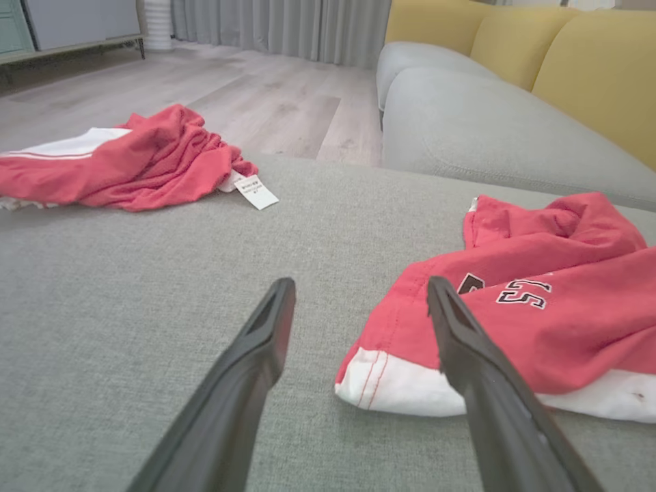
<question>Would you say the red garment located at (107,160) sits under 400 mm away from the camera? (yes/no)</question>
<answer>Yes.</answer>
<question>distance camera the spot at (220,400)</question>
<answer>65 mm.</answer>
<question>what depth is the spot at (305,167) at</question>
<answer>400 mm.</answer>
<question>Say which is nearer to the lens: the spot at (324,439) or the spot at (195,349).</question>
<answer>The spot at (324,439).</answer>
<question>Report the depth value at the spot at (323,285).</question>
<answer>227 mm.</answer>
